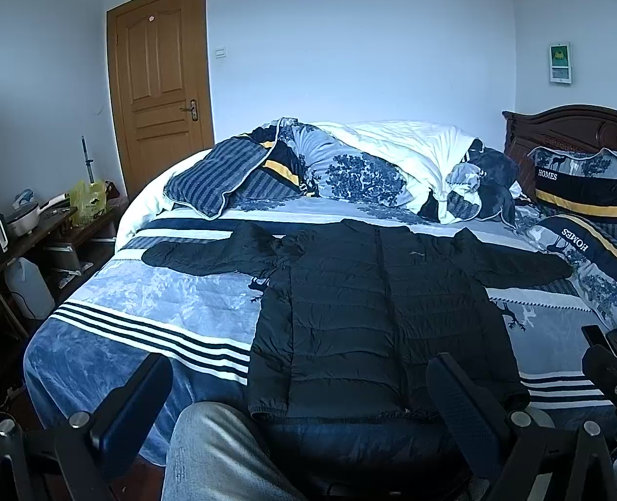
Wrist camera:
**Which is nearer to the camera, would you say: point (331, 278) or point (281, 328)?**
point (281, 328)

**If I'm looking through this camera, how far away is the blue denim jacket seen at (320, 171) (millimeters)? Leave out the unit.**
Not found.

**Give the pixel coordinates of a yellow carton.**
Not in this picture.

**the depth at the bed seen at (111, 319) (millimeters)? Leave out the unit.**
573

